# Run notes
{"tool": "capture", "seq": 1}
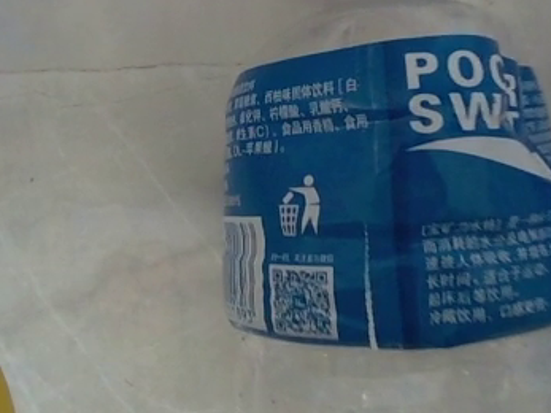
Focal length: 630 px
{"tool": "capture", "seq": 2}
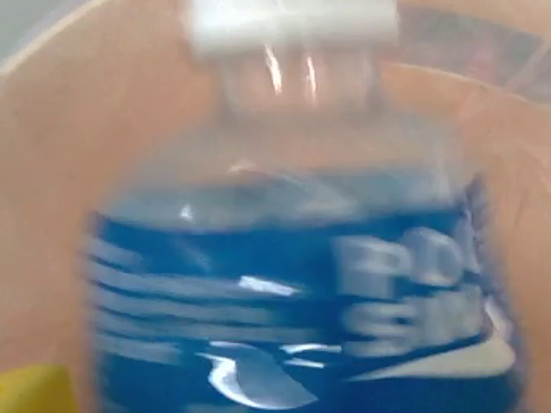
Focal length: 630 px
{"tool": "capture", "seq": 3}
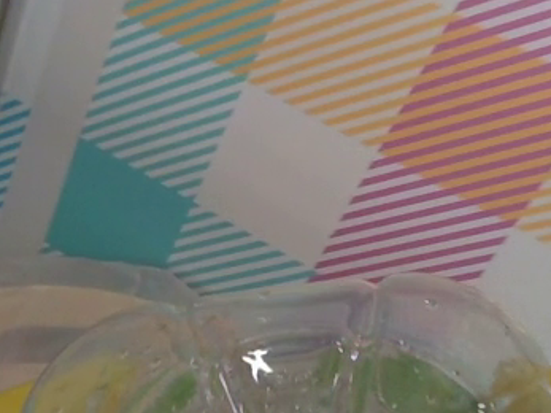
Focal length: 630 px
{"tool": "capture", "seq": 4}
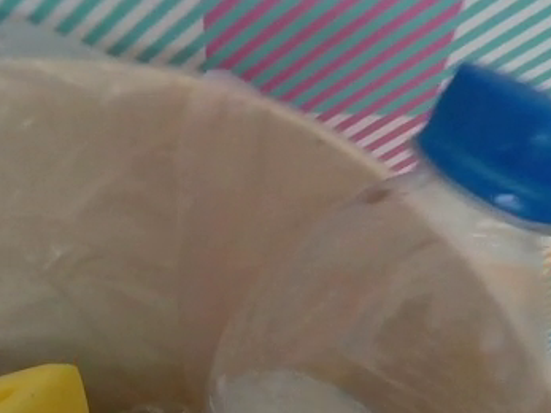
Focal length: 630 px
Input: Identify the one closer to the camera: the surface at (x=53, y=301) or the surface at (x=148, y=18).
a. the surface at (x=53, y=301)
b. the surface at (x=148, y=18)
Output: b. the surface at (x=148, y=18)
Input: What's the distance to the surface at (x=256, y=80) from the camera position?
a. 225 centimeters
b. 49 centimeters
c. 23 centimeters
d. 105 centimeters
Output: c. 23 centimeters
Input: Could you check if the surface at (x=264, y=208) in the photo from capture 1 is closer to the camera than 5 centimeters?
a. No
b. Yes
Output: a. No
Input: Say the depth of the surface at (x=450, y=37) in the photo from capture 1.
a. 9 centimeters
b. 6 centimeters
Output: a. 9 centimeters
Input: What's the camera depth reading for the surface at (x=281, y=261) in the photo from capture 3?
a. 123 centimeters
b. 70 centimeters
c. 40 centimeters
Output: c. 40 centimeters
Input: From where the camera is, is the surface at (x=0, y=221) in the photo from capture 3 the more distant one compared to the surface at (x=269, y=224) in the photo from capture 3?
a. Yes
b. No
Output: a. Yes
